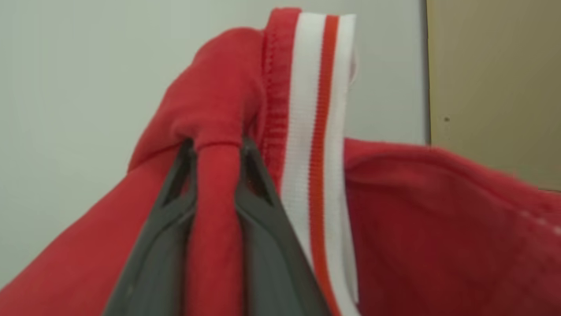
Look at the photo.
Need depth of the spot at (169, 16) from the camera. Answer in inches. 18.1
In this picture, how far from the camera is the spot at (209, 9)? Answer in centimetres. 49.4
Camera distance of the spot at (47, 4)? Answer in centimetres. 36.8
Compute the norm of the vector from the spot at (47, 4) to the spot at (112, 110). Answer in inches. 5.6
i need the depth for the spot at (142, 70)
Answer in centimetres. 45.7
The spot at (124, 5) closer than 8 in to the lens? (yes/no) No.
